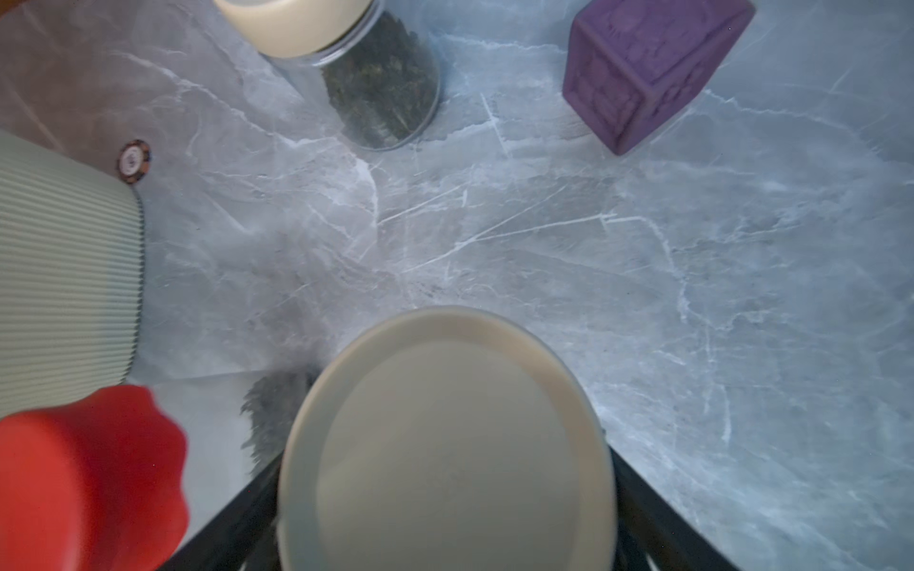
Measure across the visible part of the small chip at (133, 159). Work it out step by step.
Real size ~ 4.1 cm
Edge pixels: (130, 184), (137, 140)
Size in the image = sqrt((137 - 130)**2 + (184 - 140)**2) = 45 px
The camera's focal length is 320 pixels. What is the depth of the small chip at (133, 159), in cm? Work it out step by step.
Depth = focal length * real size / size in the image = 320 * 4.1 / 45 = 29.2 cm
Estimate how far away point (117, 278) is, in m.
0.267
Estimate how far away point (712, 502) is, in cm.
16.7
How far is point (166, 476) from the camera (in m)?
0.111
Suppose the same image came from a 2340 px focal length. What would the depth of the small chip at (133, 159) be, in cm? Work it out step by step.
Depth = focal length * real size / size in the image = 2340 * 4.1 / 45 = 213.2 cm
